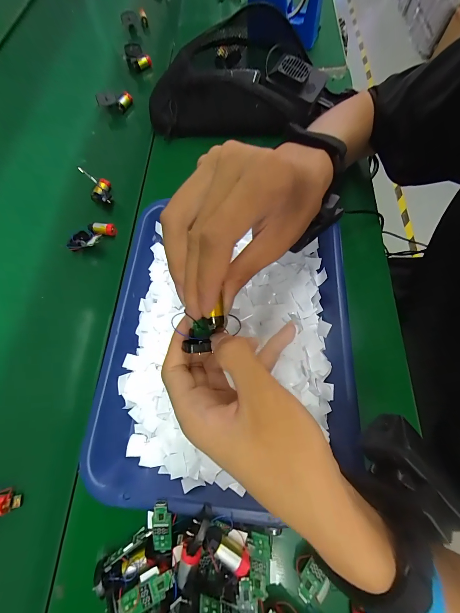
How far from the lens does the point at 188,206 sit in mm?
145

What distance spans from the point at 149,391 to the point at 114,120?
1.690 ft

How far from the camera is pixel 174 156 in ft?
1.406

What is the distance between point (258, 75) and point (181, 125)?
0.142m

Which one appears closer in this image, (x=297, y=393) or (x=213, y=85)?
(x=297, y=393)

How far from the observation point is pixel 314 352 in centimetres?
26.1

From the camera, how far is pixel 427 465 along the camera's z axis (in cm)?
22.0

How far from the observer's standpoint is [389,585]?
0.383 ft

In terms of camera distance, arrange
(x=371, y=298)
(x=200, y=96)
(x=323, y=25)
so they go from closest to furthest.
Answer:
(x=371, y=298) < (x=200, y=96) < (x=323, y=25)

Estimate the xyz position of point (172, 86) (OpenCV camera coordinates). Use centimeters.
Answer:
(-9.0, -34.3, 38.7)

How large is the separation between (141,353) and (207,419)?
0.171m

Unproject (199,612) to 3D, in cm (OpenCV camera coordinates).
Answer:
(-2.1, 21.0, 17.1)

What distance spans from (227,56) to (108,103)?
9.12 inches

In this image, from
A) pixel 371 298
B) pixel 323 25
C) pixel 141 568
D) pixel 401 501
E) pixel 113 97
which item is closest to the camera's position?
pixel 401 501

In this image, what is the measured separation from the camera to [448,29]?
1553mm

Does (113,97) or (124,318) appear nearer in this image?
(124,318)

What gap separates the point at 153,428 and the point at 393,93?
1.397 ft

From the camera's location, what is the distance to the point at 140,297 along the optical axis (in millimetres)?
298

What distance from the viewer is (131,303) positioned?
28.6cm

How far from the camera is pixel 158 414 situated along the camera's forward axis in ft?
0.840

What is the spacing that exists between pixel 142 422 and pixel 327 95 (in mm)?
536

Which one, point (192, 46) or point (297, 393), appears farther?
point (192, 46)

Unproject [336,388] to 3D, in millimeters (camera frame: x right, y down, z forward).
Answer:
(103, 79, 240)
